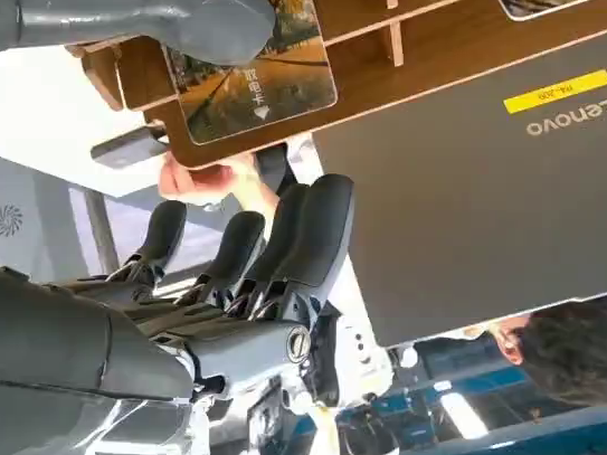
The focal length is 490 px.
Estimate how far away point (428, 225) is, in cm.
33.4
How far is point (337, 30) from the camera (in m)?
0.164
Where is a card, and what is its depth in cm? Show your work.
Pixel: (236, 98)
Edge pixels: (175, 86), (322, 42)
Size in the image = √((322 - 175)² + (86 - 42)²) = 153 px
Actual size ≈ 5.2 cm
Distance = focal length × actual size / size in the image = 490 × 5.2 / 153 = 16.7 cm
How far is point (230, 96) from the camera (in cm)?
16.8
